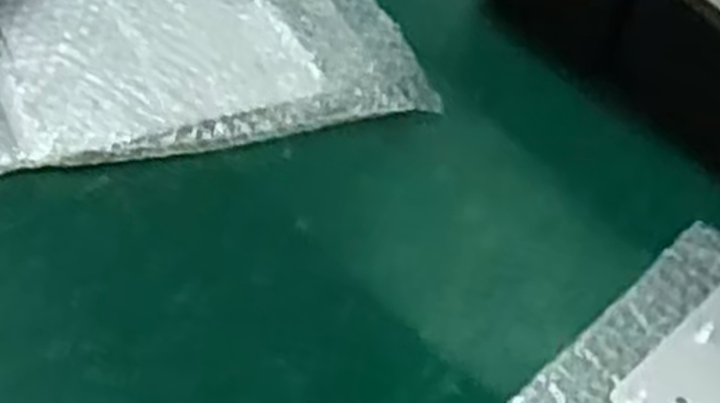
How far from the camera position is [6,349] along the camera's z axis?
17.24 inches

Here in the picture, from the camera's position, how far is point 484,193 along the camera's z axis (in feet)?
1.768

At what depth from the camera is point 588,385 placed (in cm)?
44.6

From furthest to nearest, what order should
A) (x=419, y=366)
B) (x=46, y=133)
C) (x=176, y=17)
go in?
(x=176, y=17)
(x=46, y=133)
(x=419, y=366)

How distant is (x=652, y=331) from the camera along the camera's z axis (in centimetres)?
47.3

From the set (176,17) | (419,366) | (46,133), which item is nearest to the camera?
(419,366)

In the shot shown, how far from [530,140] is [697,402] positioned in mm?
173

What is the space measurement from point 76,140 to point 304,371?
0.532 feet

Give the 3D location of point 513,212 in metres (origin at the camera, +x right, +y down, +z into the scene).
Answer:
(0.076, 0.006, 0.534)

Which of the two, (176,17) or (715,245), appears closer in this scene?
(715,245)

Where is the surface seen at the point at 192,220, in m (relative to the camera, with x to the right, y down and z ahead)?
(-0.080, 0.009, 0.498)

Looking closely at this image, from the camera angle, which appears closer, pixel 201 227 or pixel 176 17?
pixel 201 227

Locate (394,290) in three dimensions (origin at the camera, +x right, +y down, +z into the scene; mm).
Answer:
(15, 41, 485)

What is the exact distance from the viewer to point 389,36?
59.1cm

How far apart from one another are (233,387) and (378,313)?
7.7 cm

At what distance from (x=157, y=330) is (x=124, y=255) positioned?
45mm

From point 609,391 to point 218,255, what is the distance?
0.597ft

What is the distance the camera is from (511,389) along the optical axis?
44.8cm

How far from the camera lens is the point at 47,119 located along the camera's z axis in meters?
0.508

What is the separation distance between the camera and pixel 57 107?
515 millimetres

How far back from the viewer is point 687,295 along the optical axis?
1.610 ft

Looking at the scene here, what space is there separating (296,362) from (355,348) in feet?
0.090

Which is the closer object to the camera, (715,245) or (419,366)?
(419,366)
